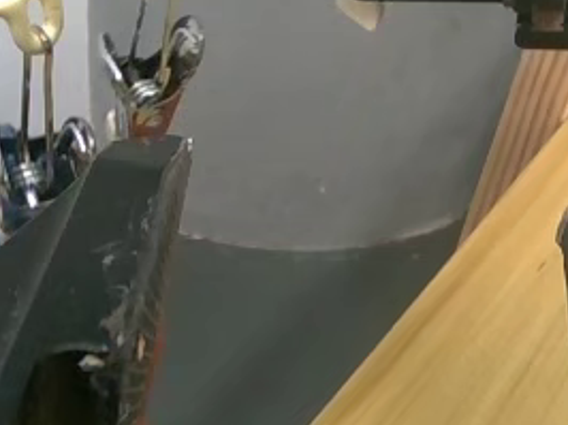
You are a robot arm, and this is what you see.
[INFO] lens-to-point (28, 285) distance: 7.0 centimetres
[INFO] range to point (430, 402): 42.0 centimetres
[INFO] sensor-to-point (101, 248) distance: 7.3 centimetres
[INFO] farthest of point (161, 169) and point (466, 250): Point (466, 250)
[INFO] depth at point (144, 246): 7.4 centimetres
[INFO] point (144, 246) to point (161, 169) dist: 1.2 centimetres
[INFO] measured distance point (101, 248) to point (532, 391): 38.6 centimetres
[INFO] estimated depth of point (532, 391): 42.1 centimetres
